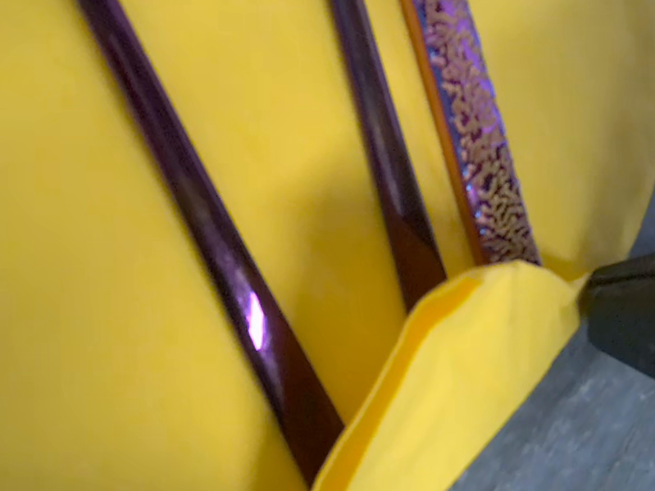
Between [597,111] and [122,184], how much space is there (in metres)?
0.11

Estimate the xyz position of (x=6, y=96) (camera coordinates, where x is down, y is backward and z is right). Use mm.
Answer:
(-16, -65, -36)

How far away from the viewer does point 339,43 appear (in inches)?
3.57

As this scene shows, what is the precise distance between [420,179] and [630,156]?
0.07m

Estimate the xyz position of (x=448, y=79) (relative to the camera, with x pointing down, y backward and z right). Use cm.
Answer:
(-2.7, -10.1, 2.2)

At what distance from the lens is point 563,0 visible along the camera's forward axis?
11.9 cm

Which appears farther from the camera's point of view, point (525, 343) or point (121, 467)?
point (525, 343)

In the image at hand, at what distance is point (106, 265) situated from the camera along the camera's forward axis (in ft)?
0.24

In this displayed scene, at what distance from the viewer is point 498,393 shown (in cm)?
11.0

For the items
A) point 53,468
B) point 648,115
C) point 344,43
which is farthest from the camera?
point 648,115

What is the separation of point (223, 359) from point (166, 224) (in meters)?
0.02

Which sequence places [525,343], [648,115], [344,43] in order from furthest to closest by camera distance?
[648,115] → [525,343] → [344,43]

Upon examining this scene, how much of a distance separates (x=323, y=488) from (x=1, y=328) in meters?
0.05

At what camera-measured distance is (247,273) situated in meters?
0.08

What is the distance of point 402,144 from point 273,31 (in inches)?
1.12

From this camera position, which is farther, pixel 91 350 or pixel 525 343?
pixel 525 343

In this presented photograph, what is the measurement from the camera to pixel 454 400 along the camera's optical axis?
0.10m

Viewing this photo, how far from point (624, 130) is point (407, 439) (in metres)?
0.09

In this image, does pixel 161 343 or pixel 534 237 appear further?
pixel 534 237

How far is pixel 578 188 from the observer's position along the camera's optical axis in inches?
5.00

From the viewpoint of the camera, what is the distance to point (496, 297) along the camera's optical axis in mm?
100

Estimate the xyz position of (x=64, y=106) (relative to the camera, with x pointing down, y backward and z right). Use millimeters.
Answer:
(-15, -69, -32)

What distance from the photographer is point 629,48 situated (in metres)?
0.13
